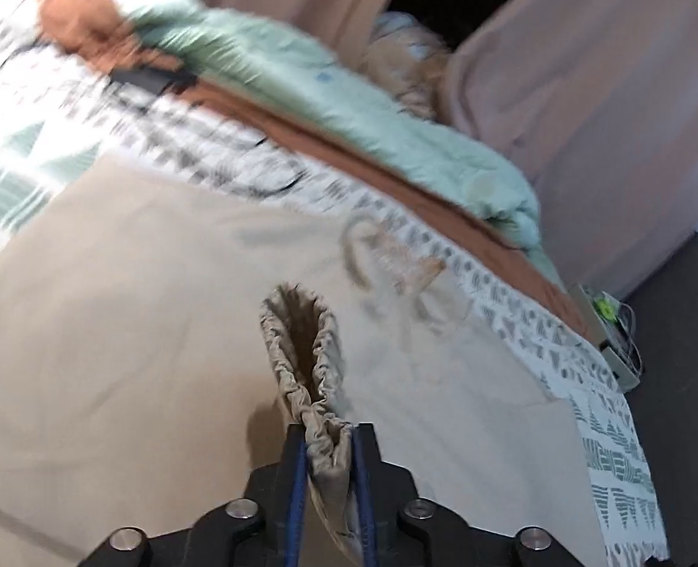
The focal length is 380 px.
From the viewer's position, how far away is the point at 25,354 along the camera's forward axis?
0.15m

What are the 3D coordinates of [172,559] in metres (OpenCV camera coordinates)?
(-0.034, 0.053, 0.053)

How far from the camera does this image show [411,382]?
321 mm

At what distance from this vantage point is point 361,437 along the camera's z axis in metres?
0.10

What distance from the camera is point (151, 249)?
25.8 cm

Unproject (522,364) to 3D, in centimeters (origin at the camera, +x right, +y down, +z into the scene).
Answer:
(25.1, 10.8, 49.6)

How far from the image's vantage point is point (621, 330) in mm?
1400

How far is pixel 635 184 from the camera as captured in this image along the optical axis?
1253 millimetres

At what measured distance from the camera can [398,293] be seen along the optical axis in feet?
1.35

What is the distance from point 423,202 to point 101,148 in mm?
562

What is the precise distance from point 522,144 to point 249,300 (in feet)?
4.30

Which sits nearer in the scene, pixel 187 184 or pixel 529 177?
pixel 187 184

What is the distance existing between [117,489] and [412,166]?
0.79 m

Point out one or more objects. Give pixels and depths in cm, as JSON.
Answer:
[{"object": "faint printed motif", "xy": [399, 272], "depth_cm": 45.0}, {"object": "beige garment", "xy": [89, 353], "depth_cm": 17.5}]

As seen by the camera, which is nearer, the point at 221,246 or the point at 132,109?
the point at 221,246

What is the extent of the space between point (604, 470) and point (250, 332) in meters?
0.58

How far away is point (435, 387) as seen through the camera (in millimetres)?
337

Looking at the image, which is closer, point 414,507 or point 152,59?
point 414,507
